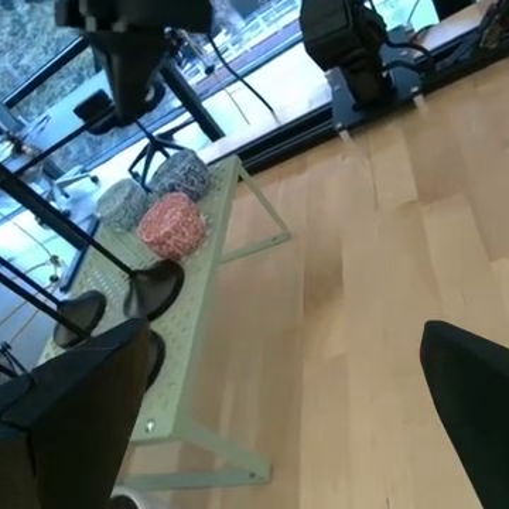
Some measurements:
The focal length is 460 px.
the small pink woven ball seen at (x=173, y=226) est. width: 6.0 centimeters
